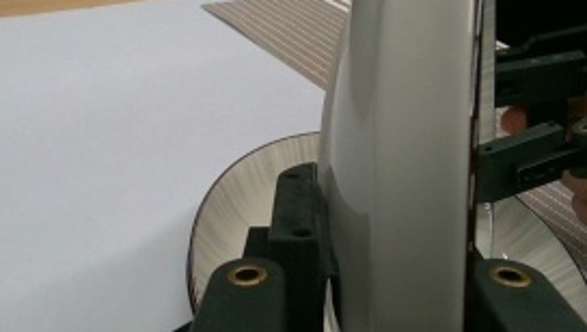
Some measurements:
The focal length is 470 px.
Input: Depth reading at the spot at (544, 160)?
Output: 18.3 centimeters
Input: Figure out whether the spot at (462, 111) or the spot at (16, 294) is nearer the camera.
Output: The spot at (462, 111)
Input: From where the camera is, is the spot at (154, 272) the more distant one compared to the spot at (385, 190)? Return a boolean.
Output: True
